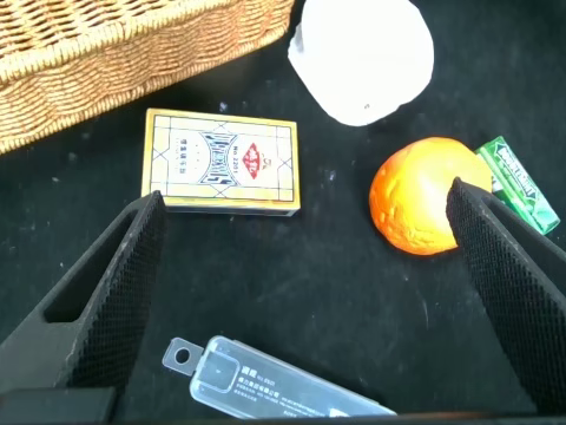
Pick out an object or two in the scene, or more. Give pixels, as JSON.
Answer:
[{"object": "clear case", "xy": [272, 380]}]

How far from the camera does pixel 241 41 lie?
26.4 cm

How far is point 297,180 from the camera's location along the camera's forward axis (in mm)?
245

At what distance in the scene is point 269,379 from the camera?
0.214 metres

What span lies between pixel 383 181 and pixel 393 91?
0.070 meters

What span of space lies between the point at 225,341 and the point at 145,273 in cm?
13.0

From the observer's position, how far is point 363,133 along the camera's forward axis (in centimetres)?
28.7

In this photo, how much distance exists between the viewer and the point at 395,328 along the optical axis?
0.252 m

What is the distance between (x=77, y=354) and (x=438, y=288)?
0.251 meters

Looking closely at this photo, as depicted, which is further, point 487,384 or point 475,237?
point 487,384

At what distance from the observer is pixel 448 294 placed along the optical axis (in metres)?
0.269

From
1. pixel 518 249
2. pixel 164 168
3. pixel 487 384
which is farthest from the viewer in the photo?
pixel 487 384

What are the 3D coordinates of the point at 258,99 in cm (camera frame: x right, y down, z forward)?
(-1.7, -8.1, 27.3)

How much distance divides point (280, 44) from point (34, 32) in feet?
0.540

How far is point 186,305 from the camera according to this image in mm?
225

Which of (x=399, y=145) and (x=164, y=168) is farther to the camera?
(x=399, y=145)

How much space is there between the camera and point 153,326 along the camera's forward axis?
8.57 inches

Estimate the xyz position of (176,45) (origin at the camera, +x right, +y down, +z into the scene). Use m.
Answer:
(-0.064, -0.100, 0.226)
